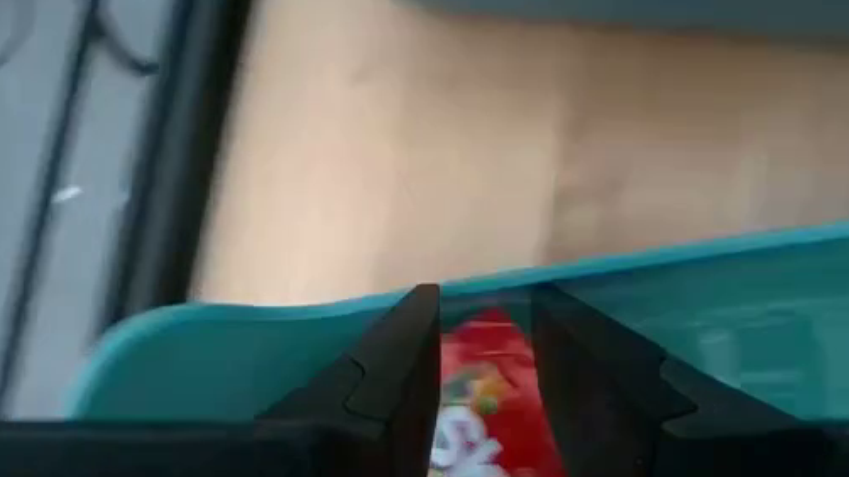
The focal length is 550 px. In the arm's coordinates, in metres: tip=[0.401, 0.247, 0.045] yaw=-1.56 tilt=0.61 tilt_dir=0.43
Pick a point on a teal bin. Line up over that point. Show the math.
Teal bin: at (782, 322)
Spot straight below the gripper: (530, 310)
Error right in the picture ≈ 0.062 m
Error up in the picture ≈ -0.004 m
Picture right, in the arm's axes = (cos(yaw), sin(yaw)) = (cos(-1.56), sin(-1.56)) = (0.011, -1.000)
Picture up, in the arm's axes = (-sin(yaw), cos(yaw)) = (1.000, 0.011)
Move = error right × picture right + error up × picture up = 0.062 × (0.011, -1.000) + (-0.004) × (1.000, 0.011) = (-0.003, -0.062) m
Target = tip + move = (0.401, 0.247) + (-0.003, -0.062) = (0.398, 0.185) m
Distance to move = √((-0.003)² + (-0.062)²) = 0.062 m
Lined up to begin with (within 0.02 m)? 0.062 ≥ 0.02, so no
